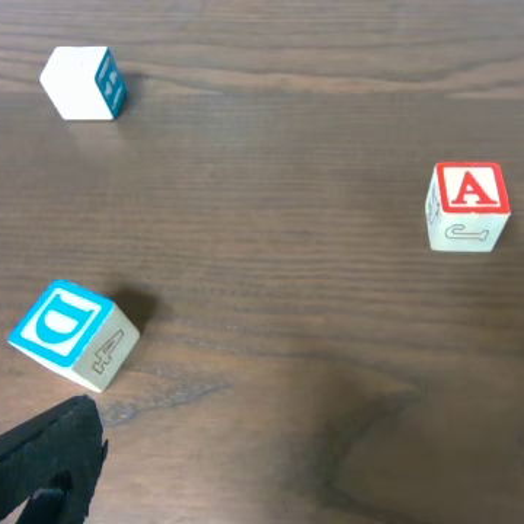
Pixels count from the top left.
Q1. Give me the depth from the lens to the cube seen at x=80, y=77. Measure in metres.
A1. 0.252 m.

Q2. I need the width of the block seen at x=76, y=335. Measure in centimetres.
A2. 3.9 cm.

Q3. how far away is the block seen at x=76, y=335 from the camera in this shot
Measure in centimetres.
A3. 17.4 cm.

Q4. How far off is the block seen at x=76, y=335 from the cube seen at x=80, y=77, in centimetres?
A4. 15.4 cm.

